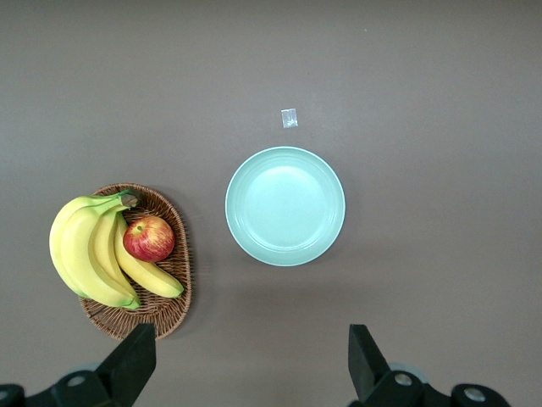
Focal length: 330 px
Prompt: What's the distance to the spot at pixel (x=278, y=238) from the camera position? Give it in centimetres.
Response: 56.1 cm

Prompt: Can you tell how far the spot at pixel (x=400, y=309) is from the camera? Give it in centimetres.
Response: 56.6 cm

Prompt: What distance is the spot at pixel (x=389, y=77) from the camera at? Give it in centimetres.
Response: 53.1 cm

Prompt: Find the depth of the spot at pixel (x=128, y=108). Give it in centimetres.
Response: 56.5 cm

